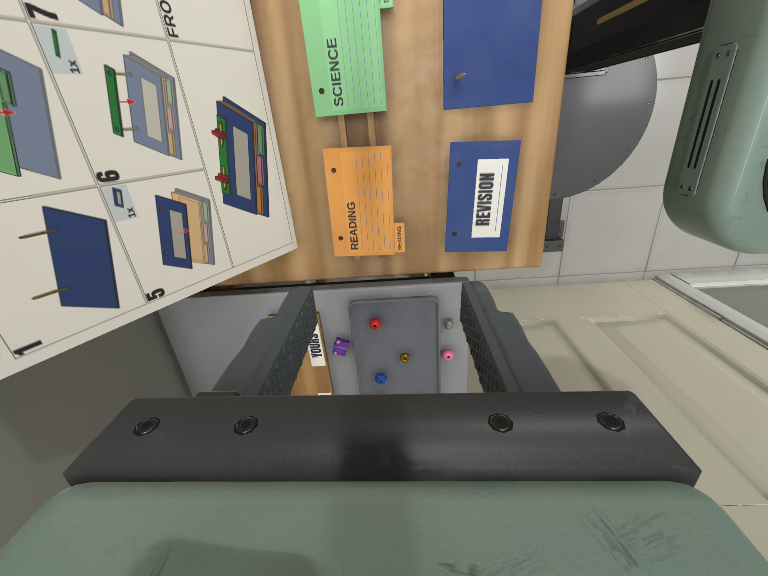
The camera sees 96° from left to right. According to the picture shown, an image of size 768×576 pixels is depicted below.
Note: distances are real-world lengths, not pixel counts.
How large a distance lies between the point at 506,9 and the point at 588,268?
3.695 feet

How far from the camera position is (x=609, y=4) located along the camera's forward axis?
52.2 cm

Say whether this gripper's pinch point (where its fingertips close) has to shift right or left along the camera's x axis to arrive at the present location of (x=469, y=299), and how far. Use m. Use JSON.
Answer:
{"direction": "right", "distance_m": 0.033}

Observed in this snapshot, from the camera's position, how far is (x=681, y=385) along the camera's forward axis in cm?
78.9

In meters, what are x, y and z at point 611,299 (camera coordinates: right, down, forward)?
(0.756, 0.038, 1.153)

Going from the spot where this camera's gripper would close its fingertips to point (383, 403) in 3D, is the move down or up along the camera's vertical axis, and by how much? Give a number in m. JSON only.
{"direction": "down", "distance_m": 0.018}

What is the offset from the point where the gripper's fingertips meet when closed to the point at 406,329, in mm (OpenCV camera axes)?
(29, 49, 306)

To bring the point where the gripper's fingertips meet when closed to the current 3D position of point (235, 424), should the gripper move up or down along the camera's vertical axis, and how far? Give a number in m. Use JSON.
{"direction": "down", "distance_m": 0.021}

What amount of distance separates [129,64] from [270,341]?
0.932 ft

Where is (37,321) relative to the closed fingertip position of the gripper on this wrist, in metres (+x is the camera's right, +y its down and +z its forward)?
(-0.245, 0.017, 0.081)

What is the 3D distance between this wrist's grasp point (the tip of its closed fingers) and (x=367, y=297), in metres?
0.292

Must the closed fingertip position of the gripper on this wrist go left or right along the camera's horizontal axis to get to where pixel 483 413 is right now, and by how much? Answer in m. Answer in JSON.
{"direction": "right", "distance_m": 0.018}

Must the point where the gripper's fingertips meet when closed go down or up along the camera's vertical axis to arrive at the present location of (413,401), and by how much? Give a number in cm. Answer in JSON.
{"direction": "down", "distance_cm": 1.7}

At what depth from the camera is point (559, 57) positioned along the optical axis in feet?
1.156

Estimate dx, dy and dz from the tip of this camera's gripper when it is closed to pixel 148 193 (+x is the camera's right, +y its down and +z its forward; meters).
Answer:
(-0.198, -0.086, 0.126)

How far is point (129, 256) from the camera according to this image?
28.6 cm

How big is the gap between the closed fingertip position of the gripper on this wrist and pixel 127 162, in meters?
0.255

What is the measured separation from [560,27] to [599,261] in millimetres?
1091

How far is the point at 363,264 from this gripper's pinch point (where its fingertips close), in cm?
29.7

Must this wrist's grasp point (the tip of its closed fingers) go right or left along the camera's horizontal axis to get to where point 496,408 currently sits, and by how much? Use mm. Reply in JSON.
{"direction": "right", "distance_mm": 21}
